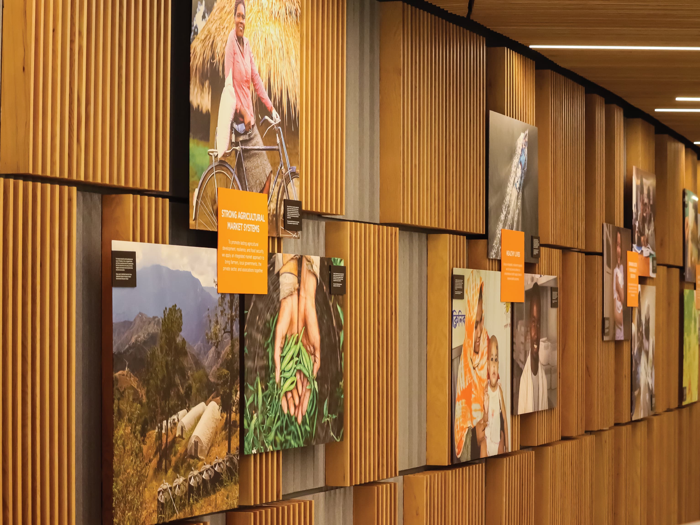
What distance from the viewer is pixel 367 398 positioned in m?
4.46

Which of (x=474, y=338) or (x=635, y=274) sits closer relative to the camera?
(x=474, y=338)

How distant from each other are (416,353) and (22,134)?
279 centimetres

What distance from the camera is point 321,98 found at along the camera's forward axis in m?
4.21

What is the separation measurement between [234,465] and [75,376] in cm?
89

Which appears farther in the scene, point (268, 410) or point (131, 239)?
point (268, 410)

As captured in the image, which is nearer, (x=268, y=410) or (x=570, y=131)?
(x=268, y=410)

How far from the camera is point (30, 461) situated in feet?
9.30

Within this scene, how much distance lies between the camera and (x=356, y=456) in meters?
4.36

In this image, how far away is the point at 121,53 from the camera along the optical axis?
3199mm

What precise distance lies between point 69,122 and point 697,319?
848 centimetres

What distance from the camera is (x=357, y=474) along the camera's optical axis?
4359 millimetres

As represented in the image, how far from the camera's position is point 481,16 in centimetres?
540

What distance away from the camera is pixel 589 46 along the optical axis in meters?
6.12

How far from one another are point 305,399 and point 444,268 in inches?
57.0

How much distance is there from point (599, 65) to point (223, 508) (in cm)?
465

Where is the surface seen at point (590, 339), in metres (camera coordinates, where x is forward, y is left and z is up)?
(7.07, -1.97, -0.63)

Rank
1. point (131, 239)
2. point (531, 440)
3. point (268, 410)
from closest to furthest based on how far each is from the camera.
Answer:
point (131, 239) < point (268, 410) < point (531, 440)

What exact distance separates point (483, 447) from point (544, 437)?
1072mm

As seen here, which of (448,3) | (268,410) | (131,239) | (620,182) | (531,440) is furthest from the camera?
(620,182)

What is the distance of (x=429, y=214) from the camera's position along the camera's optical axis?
497 centimetres

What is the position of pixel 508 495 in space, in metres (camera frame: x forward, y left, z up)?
(5.71, -1.05, -1.54)

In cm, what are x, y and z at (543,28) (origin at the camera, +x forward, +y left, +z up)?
(568, -128, 154)
